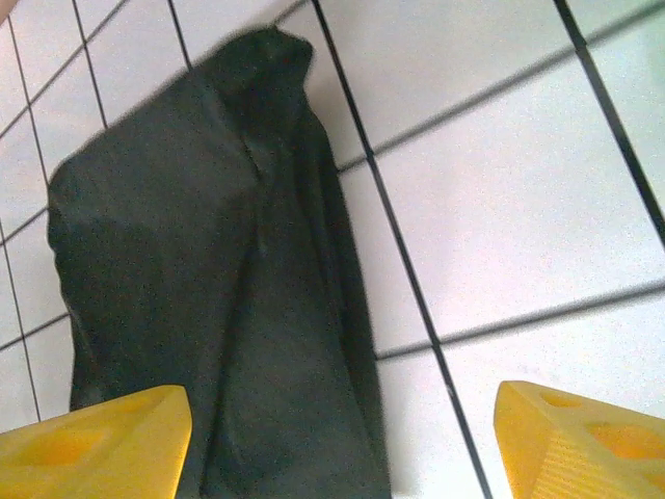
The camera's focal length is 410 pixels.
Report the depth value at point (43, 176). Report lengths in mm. approx. 373 mm
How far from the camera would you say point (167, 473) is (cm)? approx. 8.3 cm
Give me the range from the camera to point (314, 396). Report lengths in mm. approx. 194 mm
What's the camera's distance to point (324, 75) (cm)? approx. 22.4 cm
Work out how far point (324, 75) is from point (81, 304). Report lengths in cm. approx. 22.4 cm
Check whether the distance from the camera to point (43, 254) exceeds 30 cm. yes
